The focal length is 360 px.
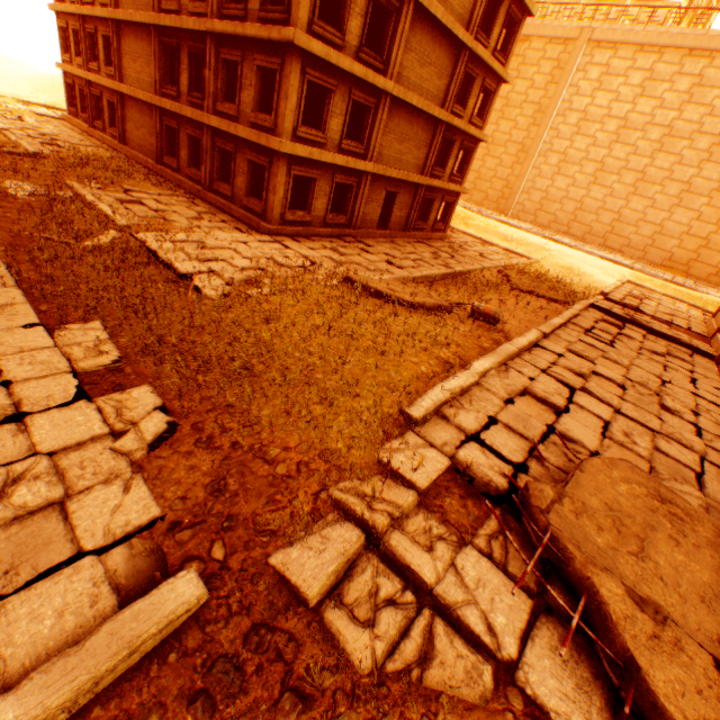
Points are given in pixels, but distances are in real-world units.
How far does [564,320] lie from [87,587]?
1433 centimetres

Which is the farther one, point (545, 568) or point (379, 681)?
point (545, 568)

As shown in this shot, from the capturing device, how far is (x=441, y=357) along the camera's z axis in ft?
25.4

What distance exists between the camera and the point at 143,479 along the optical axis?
4.65 m

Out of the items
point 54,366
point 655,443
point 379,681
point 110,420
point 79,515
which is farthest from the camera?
point 655,443

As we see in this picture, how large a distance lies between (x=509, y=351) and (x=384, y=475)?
5.62 meters

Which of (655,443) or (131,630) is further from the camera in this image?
(655,443)

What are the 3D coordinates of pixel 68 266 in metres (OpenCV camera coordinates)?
(-7.21, -2.32, 8.89)

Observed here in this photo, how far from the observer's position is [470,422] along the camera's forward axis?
617 centimetres

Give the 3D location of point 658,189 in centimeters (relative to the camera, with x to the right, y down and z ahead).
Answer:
(2982, -1701, 3594)

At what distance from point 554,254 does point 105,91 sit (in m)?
32.9

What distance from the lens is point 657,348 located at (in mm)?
13281

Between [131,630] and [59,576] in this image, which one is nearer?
[131,630]

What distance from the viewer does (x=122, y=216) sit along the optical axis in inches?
481

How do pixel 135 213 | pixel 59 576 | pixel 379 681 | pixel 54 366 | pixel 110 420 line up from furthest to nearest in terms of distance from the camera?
pixel 135 213
pixel 54 366
pixel 110 420
pixel 59 576
pixel 379 681

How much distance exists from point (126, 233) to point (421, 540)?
1186 cm

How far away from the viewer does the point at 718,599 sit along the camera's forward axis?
12.6 feet

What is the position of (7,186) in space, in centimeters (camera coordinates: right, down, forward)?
(-1186, -584, 1210)

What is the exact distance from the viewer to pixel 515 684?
326 cm

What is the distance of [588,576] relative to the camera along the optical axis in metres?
3.63

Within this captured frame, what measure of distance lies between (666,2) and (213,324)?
200ft

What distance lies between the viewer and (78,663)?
3010mm

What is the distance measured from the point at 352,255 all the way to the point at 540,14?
55.5 m
